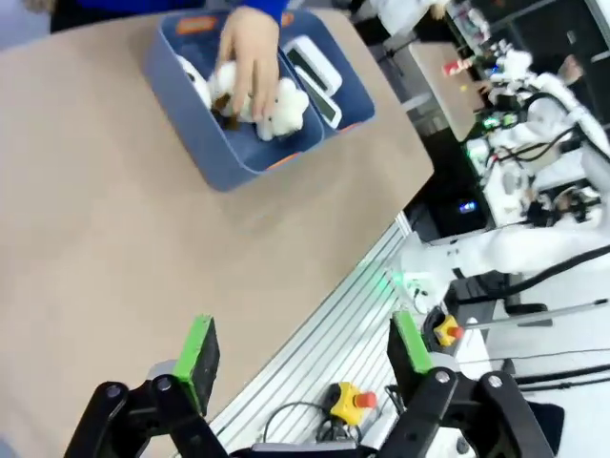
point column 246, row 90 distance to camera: 44.6 cm
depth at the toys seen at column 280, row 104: 51.3 cm
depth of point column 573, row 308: 85.8 cm
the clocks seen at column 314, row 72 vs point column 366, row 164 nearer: the clocks seen at column 314, row 72
